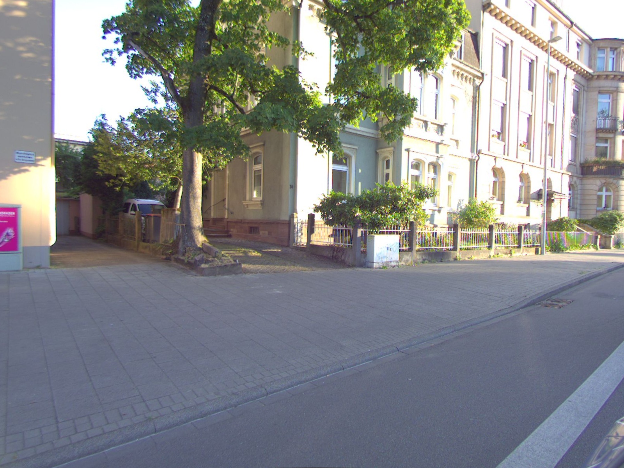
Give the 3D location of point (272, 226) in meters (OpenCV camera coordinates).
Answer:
(-1.56, -0.29, 15.34)

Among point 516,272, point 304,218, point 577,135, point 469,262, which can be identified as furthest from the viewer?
point 577,135

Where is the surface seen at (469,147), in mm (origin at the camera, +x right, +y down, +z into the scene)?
(8735, -4637, 21306)

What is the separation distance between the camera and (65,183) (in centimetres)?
3390

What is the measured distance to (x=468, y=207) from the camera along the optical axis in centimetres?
2127

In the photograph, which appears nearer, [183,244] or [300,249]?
[183,244]

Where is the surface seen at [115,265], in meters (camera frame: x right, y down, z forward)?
(-4.74, 0.72, 9.43)

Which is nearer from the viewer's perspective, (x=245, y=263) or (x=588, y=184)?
(x=245, y=263)

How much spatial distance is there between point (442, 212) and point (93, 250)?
14375 millimetres

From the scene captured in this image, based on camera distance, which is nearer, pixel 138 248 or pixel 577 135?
pixel 138 248

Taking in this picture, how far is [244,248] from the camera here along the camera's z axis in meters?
13.2

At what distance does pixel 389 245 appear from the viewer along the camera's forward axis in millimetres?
11730

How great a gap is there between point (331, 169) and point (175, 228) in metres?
8.20

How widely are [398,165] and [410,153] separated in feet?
2.59

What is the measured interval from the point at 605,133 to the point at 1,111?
1528 inches

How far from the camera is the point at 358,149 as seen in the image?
16306 mm

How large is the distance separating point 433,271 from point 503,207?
51.2 feet

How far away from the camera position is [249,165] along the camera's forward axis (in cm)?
1689

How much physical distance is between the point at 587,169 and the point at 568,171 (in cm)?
349

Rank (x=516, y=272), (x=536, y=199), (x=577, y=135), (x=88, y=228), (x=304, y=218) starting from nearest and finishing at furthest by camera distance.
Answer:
(x=516, y=272), (x=304, y=218), (x=88, y=228), (x=536, y=199), (x=577, y=135)

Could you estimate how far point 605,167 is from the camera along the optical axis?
30977 mm

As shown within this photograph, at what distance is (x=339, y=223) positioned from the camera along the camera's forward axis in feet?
42.0

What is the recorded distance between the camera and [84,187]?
772 inches
